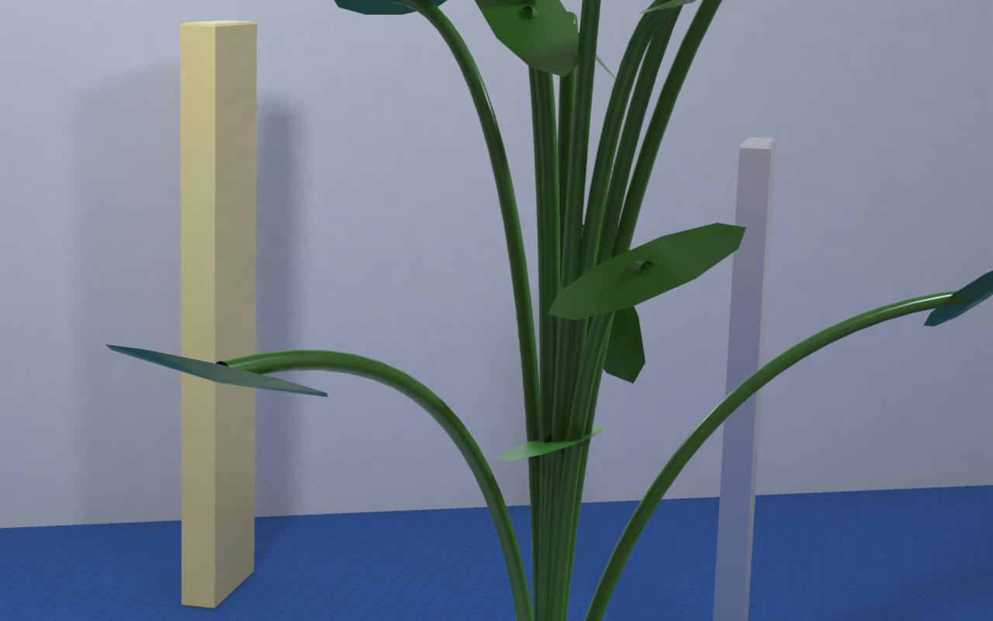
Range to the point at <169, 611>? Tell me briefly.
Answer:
Roughly 2.97 metres from the viewpoint.
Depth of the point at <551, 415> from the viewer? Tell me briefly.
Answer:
Roughly 0.42 metres from the viewpoint.
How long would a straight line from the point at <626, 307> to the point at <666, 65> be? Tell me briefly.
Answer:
3.19 metres or so.
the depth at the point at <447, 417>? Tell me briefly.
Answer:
I'd say 0.38 metres.
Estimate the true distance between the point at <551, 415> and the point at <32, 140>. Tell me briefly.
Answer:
~2.98 metres
